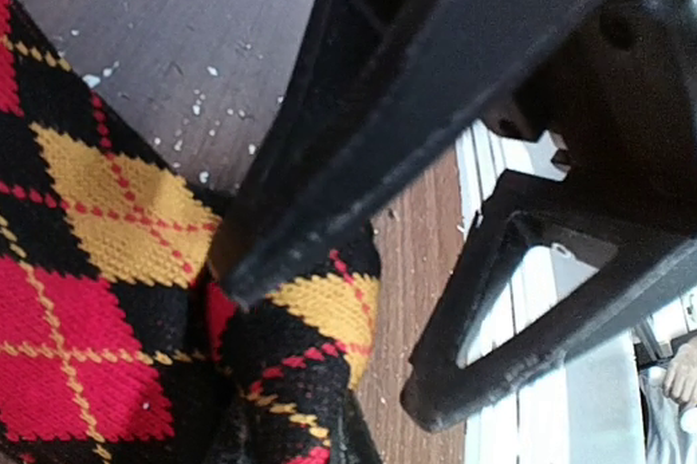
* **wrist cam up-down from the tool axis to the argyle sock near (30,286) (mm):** 40 up
